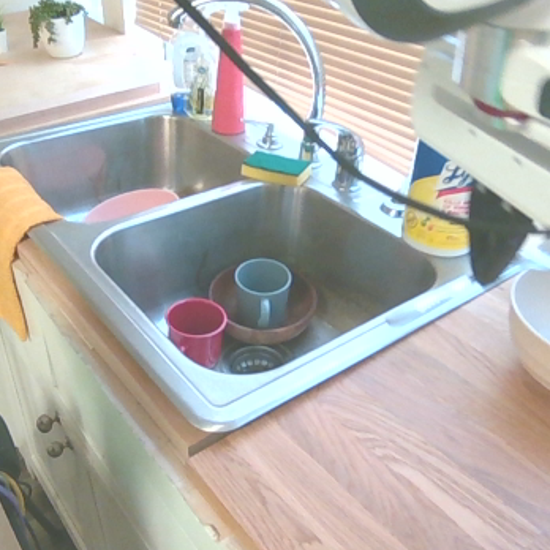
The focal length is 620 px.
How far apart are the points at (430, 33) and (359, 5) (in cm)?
3.8
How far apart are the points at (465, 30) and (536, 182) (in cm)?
13.0
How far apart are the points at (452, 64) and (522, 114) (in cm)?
7.6
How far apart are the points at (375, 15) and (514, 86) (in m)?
0.11
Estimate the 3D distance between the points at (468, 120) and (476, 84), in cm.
6.3
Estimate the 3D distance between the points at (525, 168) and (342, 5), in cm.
16.8
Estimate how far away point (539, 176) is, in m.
0.39
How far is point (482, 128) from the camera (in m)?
0.42
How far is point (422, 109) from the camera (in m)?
0.48
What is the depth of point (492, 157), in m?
0.42
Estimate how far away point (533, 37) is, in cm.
33.7
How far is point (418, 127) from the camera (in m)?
0.50
